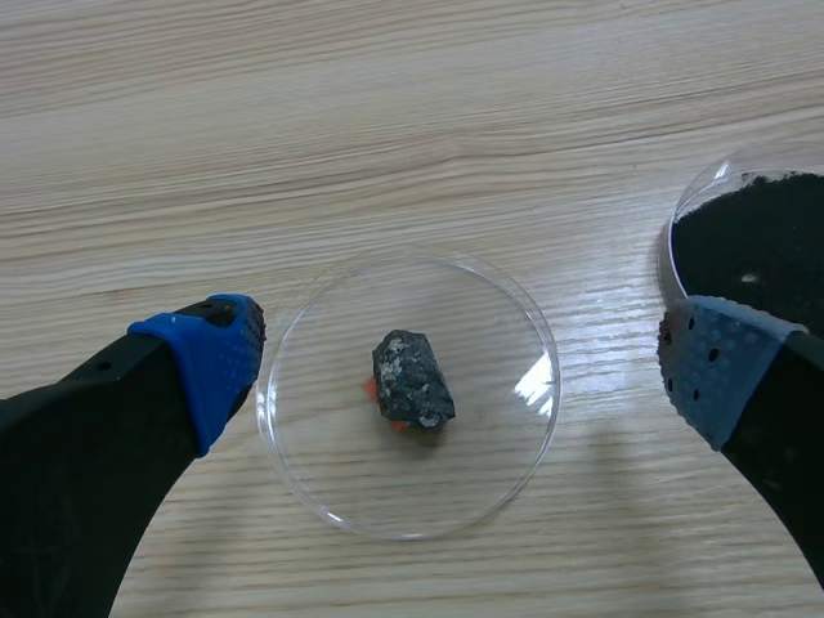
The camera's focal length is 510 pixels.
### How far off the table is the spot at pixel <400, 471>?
Measured up from the table, the spot at pixel <400, 471> is at 0.0 cm.

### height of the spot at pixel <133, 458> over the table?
Relative to the table, the height of the spot at pixel <133, 458> is 7.8 cm.

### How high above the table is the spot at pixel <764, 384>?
The spot at pixel <764, 384> is 6.5 cm above the table.

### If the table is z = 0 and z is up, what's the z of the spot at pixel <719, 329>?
Measured up from the table, the spot at pixel <719, 329> is at 6.2 cm.

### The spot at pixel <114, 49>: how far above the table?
Measured up from the table, the spot at pixel <114, 49> is at 0.0 cm.

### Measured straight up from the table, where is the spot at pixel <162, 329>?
Measured up from the table, the spot at pixel <162, 329> is at 7.9 cm.

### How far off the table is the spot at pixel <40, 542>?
Measured up from the table, the spot at pixel <40, 542> is at 9.0 cm.

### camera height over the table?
The lens's height over the table is 15.1 cm.

